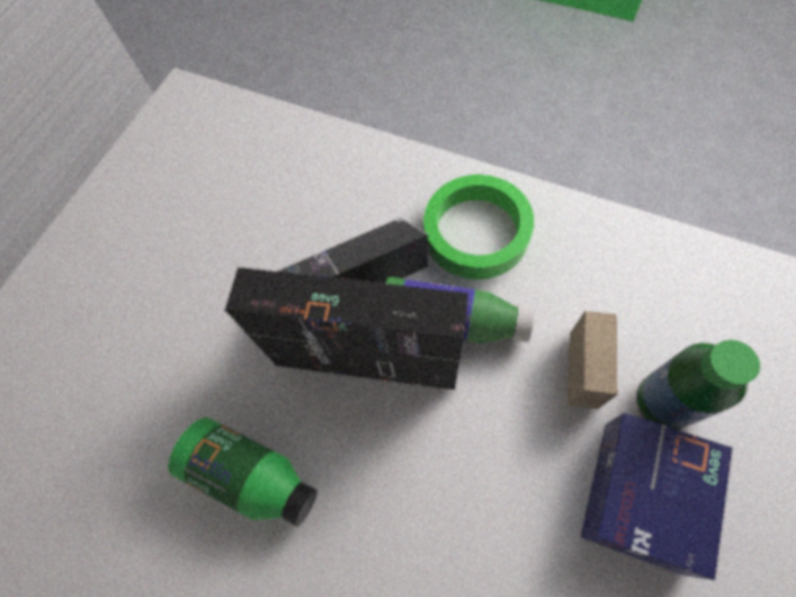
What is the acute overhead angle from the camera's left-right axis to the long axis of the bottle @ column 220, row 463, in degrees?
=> 26
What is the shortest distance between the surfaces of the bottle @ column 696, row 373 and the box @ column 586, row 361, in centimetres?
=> 3.0
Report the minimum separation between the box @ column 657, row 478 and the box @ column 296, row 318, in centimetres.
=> 12.3
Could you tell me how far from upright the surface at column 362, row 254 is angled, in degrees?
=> 50
